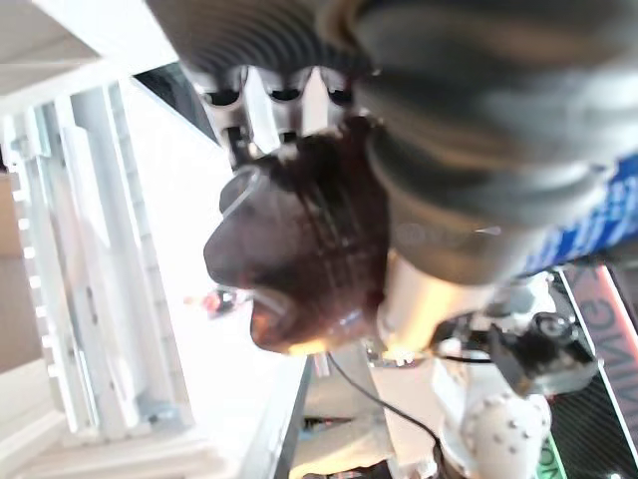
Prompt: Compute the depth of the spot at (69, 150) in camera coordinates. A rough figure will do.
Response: ~32 centimeters

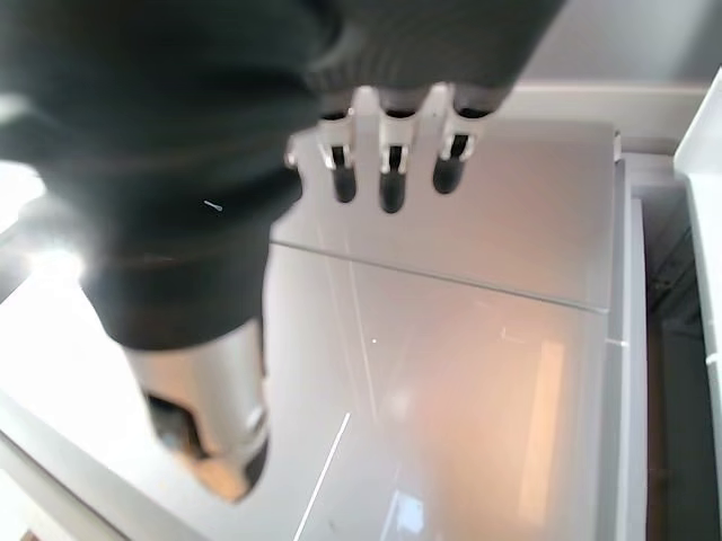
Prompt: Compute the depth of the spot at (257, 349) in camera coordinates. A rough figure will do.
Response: ~8 centimeters

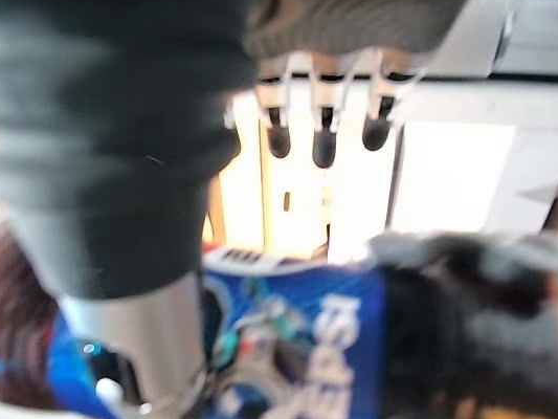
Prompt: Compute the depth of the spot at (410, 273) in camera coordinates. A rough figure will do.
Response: ~10 centimeters

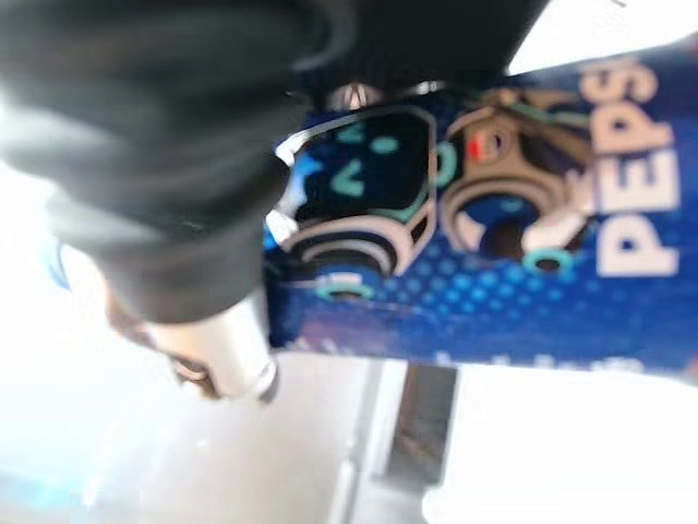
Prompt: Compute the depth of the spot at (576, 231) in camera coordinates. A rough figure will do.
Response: ~6 centimeters

